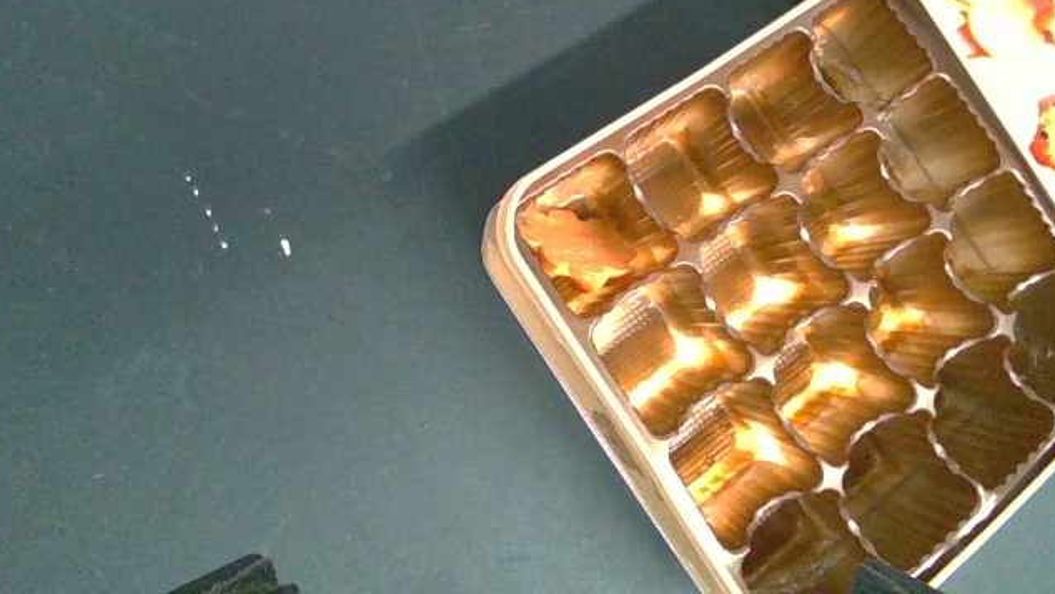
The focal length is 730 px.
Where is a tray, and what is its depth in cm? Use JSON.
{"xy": [854, 348], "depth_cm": 26.1}
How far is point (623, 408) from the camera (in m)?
0.21
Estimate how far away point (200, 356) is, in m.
0.24
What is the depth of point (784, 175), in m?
0.24
